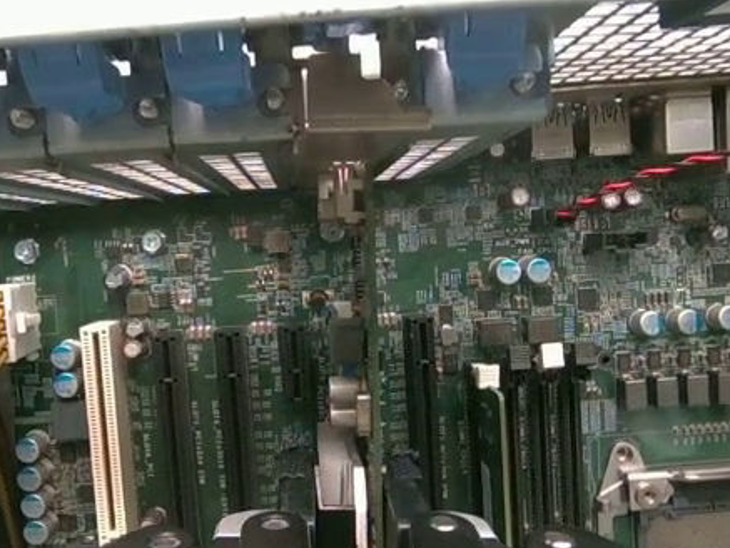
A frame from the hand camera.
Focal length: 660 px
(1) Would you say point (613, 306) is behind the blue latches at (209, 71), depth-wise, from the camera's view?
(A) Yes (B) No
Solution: (A)
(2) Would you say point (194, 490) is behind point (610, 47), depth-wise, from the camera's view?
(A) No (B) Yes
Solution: (B)
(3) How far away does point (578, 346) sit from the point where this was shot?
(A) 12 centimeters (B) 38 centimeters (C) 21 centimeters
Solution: (C)
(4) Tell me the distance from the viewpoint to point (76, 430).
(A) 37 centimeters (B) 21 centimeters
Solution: (B)
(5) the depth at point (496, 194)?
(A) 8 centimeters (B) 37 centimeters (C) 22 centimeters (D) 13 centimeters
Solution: (C)
